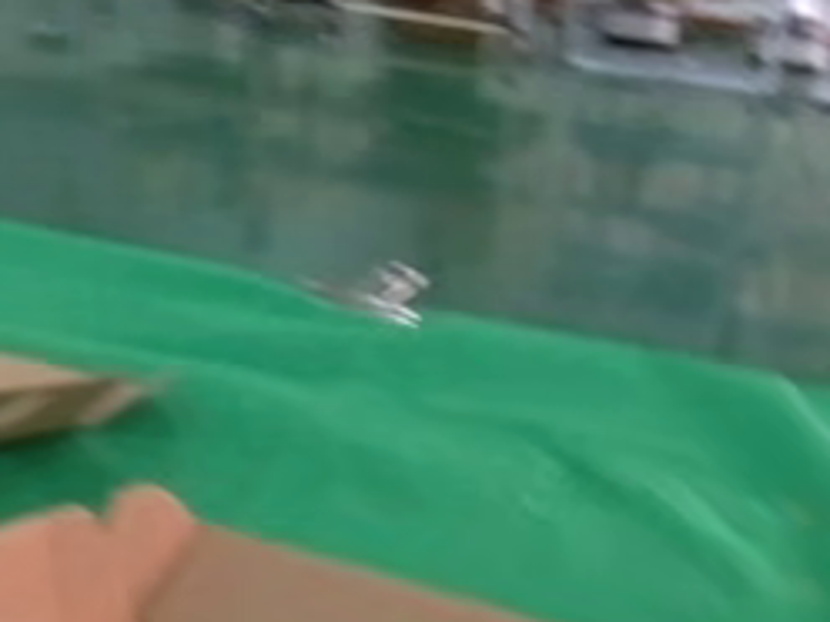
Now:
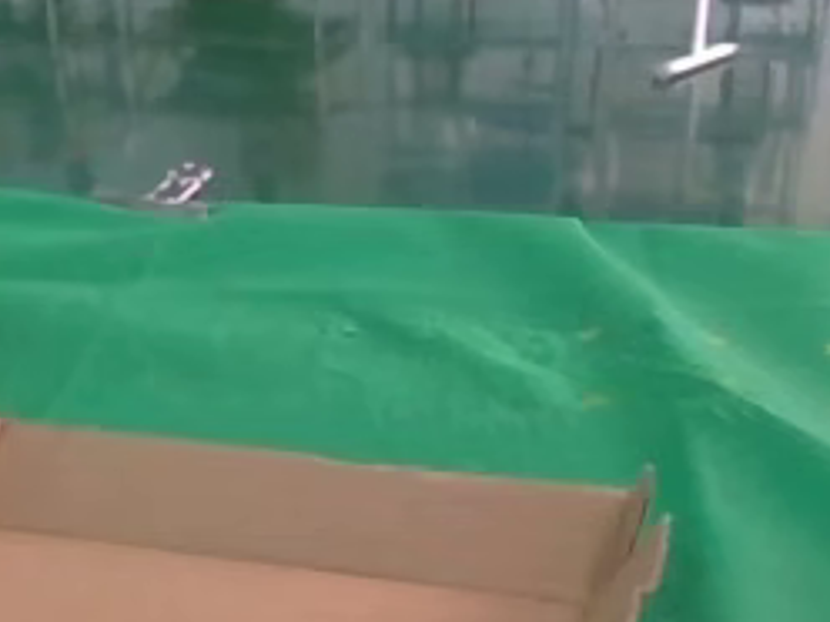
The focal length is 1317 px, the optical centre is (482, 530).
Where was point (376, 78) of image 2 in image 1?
[558, 175]
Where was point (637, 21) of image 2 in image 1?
[825, 153]
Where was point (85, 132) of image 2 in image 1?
[270, 187]
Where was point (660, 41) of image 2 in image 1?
out of view
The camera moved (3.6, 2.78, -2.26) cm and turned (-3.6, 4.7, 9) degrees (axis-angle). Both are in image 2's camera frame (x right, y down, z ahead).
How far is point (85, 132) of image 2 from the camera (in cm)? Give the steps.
Match in image 1: (270, 187)
Lens distortion: small
With the camera's turn undone = (270, 187) rotated by (3.6, -4.7, -9) degrees = (93, 138)
Disparity in x = 93 - 85 = 8 px, too small to triangulate
Depth ≈ 305.5 cm
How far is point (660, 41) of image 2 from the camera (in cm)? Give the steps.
Match in image 1: out of view, so can't triangulate
Depth ≈ 366.3 cm
